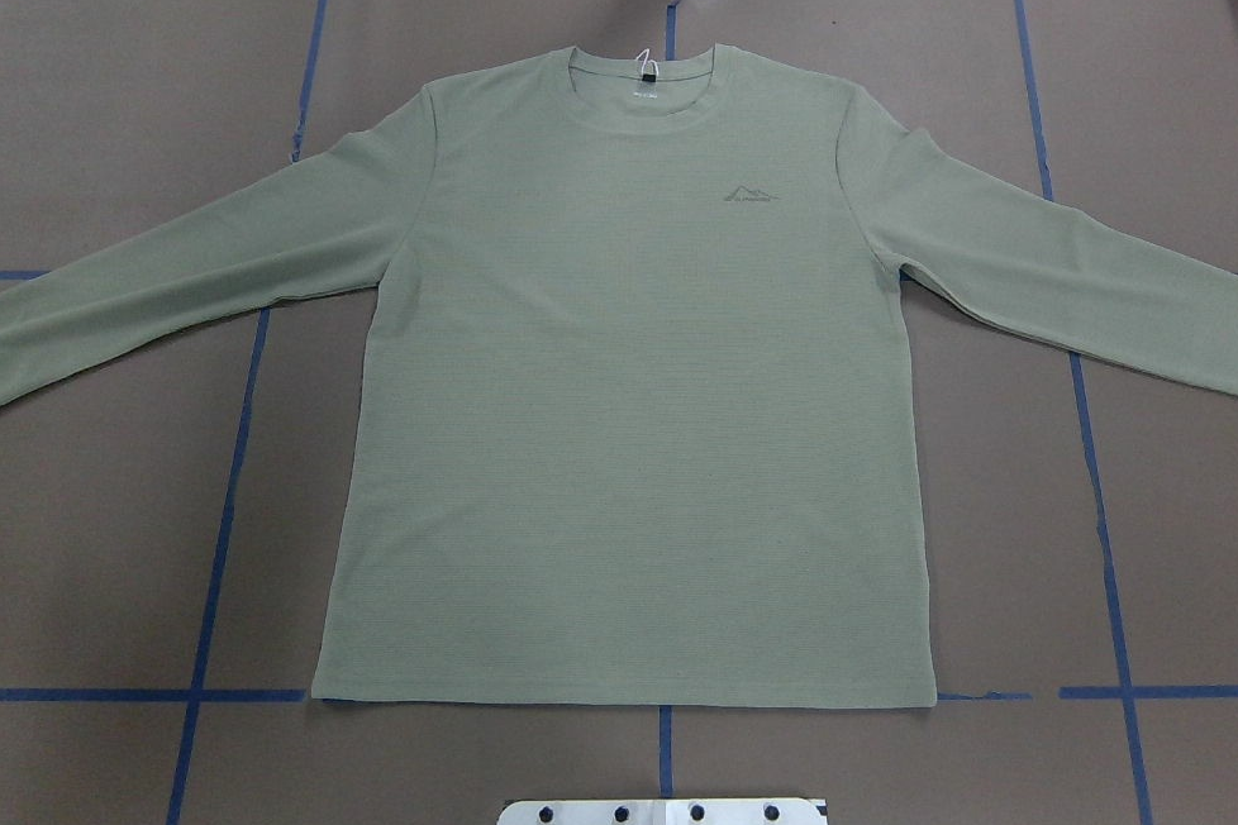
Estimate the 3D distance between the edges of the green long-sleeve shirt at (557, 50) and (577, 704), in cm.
68.5
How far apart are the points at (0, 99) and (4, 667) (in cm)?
62.1
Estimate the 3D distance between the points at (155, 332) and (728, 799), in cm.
69.0
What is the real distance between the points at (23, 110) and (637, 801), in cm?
96.8
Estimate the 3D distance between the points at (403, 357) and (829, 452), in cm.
42.2
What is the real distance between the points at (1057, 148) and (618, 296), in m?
0.505
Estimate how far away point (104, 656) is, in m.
0.762
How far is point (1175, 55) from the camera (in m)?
1.008
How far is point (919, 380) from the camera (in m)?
0.860
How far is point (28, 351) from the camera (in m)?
0.858
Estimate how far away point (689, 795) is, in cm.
73.1
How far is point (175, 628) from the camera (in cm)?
77.0
